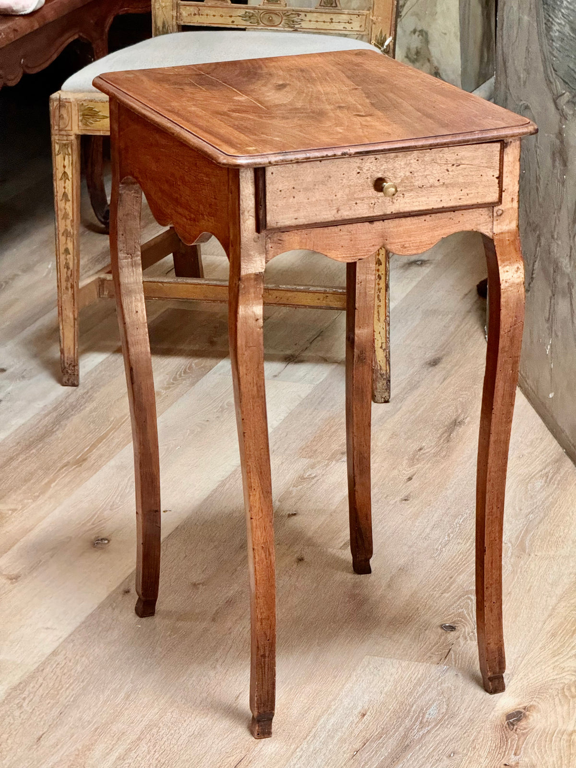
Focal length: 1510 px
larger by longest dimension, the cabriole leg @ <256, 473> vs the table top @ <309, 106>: The cabriole leg
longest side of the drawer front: 24 cm
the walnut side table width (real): 44 cm
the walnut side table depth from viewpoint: 156 cm
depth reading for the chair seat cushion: 247 cm
